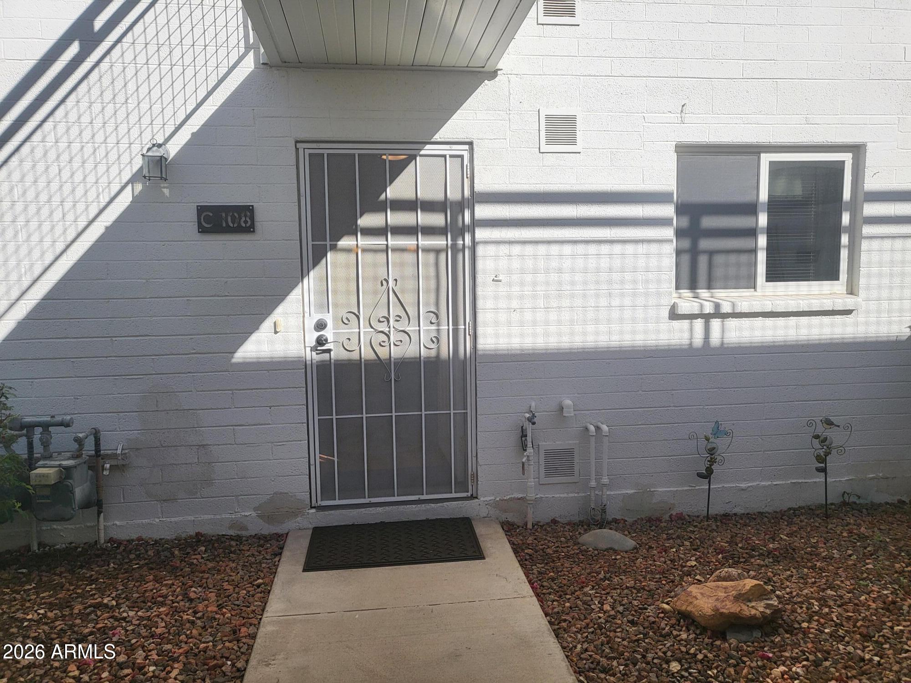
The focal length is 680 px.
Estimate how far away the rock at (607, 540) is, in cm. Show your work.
Endpoints: (578, 540), (636, 543)
True span ≈ 31.9 cm
Span in pixels = √((636 - 578)² + (543 - 540)²) = 58 px
Distance from the camera = focal length · true span / span in pixels = 680 · 31.9 / 58 = 374.0 cm
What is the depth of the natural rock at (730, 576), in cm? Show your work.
Endpoints: (709, 578), (747, 577)
True span ≈ 18.5 cm
Span in pixels = √((747 - 709)² + (578 - 577)²) = 38 px
Distance from the camera = focal length · true span / span in pixels = 680 · 18.5 / 38 = 331.1 cm
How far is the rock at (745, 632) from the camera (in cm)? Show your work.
Endpoints: (725, 633), (761, 634)
True span ≈ 15.2 cm
Span in pixels = √((761 - 725)² + (634 - 633)²) = 36 px
Distance from the camera = focal length · true span / span in pixels = 680 · 15.2 / 36 = 287.1 cm
